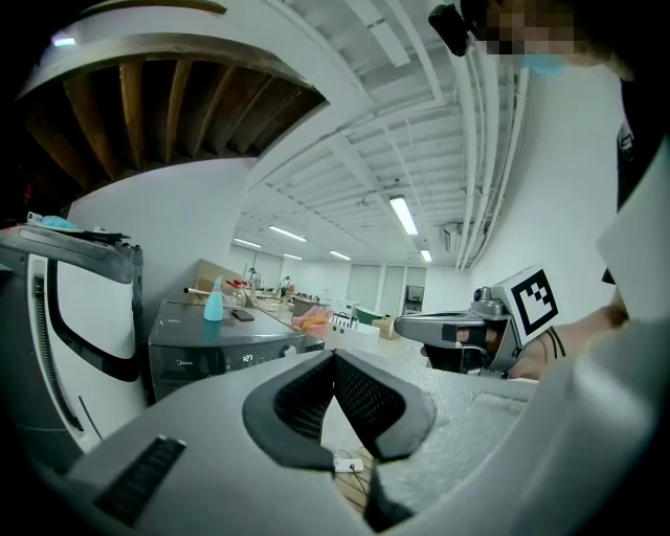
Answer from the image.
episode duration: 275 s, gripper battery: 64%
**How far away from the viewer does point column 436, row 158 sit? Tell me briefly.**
The camera is 4.6 ft from point column 436, row 158.

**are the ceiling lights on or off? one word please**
on

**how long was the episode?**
275 seconds

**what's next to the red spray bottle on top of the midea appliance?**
the spray bottle is blue, not red

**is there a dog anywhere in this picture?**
no, there's no dog

